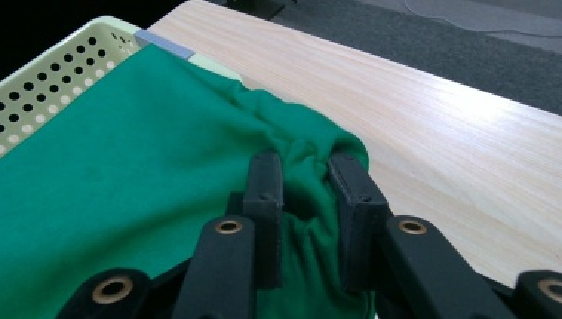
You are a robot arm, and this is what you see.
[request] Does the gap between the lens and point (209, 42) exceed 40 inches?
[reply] no
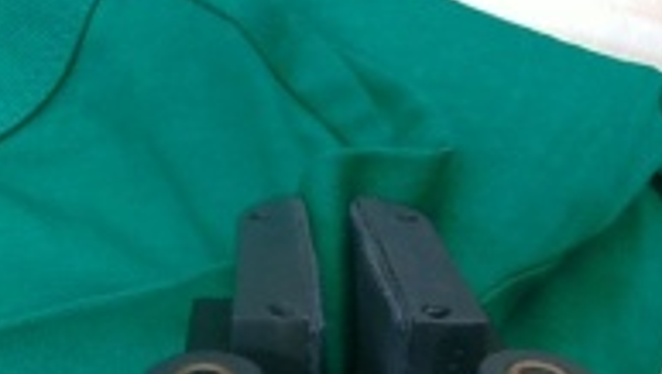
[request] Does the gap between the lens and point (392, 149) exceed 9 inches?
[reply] no
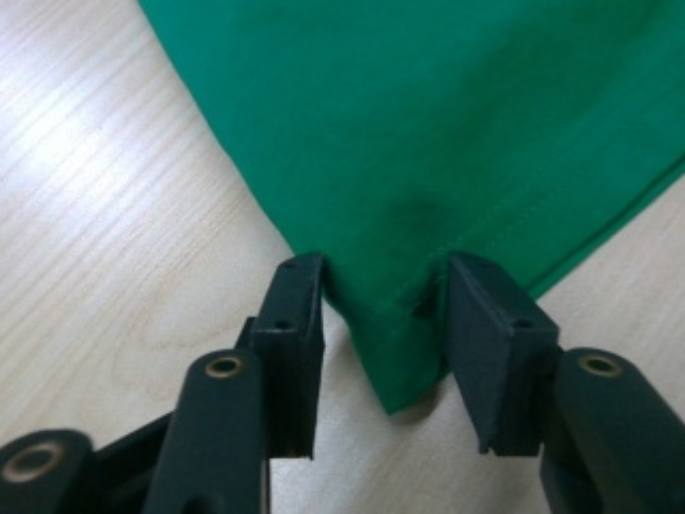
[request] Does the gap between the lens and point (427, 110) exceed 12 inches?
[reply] no
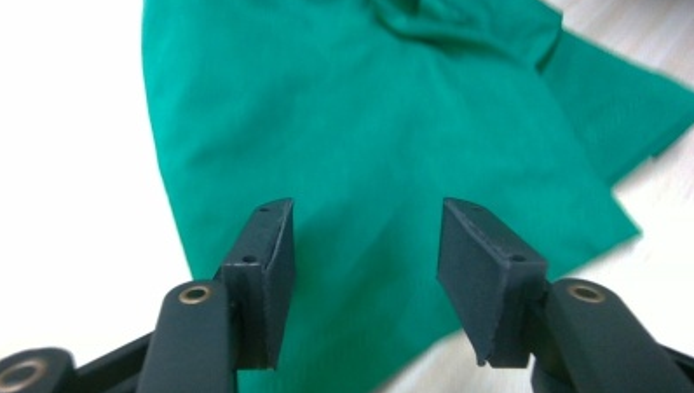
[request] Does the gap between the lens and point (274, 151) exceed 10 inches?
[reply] no
